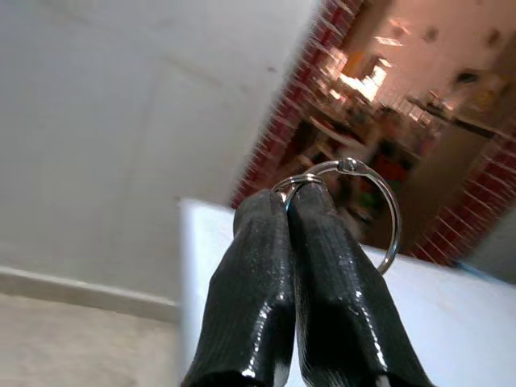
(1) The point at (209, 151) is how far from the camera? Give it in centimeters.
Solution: 91.2 cm
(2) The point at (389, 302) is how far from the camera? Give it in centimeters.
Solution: 6.2 cm
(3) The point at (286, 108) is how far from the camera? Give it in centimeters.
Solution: 87.6 cm
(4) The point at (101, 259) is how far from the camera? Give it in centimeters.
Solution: 97.9 cm
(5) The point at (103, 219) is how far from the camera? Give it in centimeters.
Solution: 92.9 cm
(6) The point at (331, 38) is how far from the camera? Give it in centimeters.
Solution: 83.0 cm
